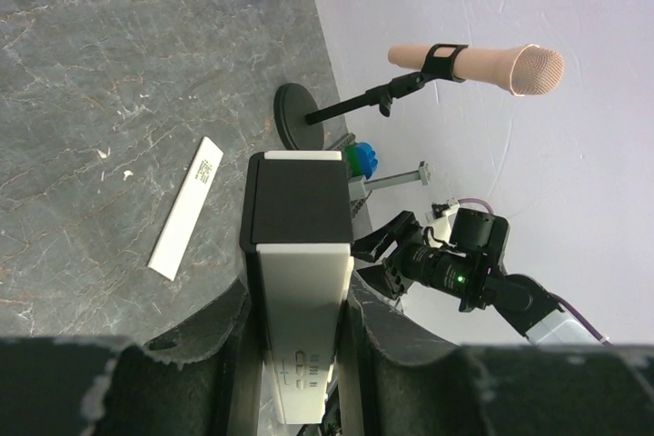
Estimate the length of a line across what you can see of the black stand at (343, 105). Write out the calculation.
True size ≈ 23.0 cm
Edge pixels: (276, 123), (454, 77)
Size in pixels = √((454 - 276)² + (123 - 77)²) = 184 px
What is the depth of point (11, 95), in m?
0.257
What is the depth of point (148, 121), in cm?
35.0
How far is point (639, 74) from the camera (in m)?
0.572
